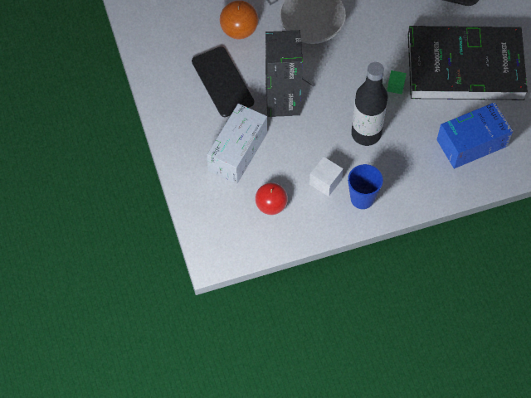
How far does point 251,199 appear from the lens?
2.339m

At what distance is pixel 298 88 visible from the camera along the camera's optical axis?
2.330 meters

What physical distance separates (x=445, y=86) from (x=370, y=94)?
0.241 m

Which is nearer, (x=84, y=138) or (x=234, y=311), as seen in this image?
(x=234, y=311)

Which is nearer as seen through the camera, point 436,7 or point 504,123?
point 504,123

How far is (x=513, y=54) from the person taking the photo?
245.1 centimetres

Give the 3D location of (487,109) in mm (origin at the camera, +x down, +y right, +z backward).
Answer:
(-172, 428, -2354)

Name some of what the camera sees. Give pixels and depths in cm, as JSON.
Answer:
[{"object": "box", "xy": [237, 143], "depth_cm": 231.6}]

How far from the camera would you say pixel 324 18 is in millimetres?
2521

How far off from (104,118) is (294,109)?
1011mm

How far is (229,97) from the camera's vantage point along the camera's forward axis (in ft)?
7.979

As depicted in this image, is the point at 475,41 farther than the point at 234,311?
No

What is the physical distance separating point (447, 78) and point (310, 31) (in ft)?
0.983

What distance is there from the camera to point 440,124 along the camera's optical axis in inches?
94.99

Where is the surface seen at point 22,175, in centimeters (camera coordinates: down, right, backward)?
(-6.2, -63.8, -320.7)

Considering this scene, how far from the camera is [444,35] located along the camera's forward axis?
8.109ft

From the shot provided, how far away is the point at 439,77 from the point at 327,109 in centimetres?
23.1

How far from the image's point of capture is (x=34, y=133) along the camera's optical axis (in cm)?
326.4
